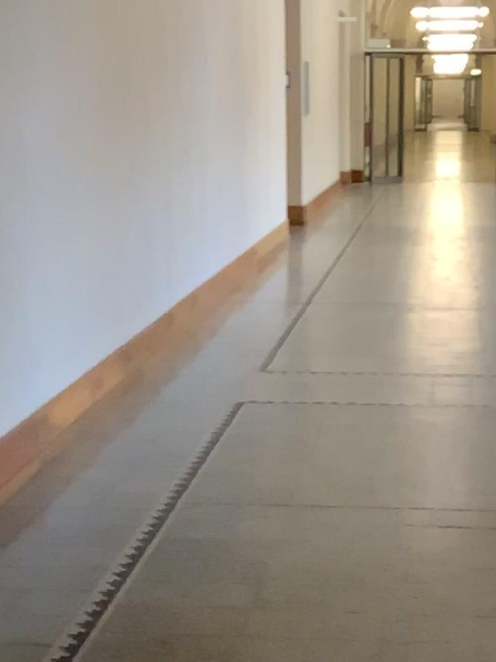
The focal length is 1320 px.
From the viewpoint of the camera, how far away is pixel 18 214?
5.02 metres

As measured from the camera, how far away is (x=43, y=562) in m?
4.30

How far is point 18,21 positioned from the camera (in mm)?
5000

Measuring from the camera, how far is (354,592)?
3.97 metres

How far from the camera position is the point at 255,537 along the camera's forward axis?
14.6ft
